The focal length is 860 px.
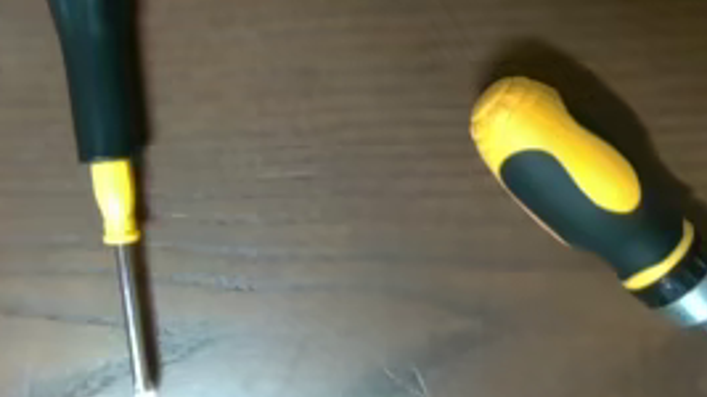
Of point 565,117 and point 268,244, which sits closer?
point 565,117

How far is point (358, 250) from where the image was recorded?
0.837ft

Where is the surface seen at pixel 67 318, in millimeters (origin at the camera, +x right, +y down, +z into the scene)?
(-88, 37, 259)

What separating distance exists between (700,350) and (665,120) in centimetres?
6.9

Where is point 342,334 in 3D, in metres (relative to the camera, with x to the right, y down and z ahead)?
(-0.003, 0.041, 0.257)

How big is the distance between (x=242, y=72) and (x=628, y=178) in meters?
0.11

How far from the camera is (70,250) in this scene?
0.26 metres

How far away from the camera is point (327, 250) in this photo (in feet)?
0.84

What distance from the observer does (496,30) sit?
0.25 metres

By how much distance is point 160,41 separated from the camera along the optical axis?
25.3 centimetres

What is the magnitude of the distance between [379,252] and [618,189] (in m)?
0.07

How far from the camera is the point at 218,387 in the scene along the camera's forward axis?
0.850 ft

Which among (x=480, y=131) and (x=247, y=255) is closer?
(x=480, y=131)

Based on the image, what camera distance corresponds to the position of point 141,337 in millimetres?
257

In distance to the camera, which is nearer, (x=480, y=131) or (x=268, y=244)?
(x=480, y=131)

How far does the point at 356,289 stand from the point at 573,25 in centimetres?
9.8

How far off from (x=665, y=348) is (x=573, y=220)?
60 millimetres

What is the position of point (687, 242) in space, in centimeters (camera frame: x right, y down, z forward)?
(8.8, 1.2, 23.0)

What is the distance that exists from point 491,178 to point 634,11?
6.1 centimetres

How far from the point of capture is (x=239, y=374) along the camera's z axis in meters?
0.26

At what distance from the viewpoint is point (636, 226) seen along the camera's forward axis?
0.22 metres
